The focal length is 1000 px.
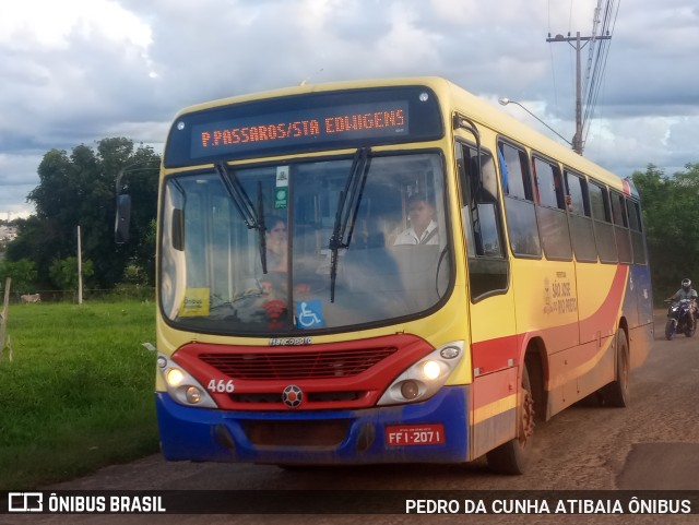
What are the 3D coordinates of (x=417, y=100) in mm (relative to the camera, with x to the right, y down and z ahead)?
(495, -1171, 7277)

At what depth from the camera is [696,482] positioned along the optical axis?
7.82 meters

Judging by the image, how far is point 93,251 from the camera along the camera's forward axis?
7188 cm

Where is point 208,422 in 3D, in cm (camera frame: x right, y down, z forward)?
(-101, 114, 716)

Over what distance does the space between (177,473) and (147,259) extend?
59967mm

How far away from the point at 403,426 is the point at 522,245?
2.59 m

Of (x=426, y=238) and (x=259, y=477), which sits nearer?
(x=426, y=238)

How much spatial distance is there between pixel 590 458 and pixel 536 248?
6.42ft

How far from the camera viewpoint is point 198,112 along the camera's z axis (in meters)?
7.93

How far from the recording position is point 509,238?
833 cm

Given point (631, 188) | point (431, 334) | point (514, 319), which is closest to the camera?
point (431, 334)

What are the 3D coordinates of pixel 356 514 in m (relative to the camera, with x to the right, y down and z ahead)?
(0.05, 1.78, 7.09)

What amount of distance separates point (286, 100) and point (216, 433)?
254 centimetres

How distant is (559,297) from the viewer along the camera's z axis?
9.81 metres

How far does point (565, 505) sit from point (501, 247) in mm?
2090

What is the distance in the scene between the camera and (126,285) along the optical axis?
69500 millimetres

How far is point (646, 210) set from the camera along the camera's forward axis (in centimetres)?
4753

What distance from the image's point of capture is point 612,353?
1239 cm

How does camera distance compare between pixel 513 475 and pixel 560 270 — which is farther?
pixel 560 270

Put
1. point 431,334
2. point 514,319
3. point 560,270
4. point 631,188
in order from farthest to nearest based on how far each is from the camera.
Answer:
point 631,188, point 560,270, point 514,319, point 431,334

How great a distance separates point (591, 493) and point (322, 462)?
2.12 m

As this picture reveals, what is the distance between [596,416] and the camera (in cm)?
1202

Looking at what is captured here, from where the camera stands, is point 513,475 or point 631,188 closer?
point 513,475
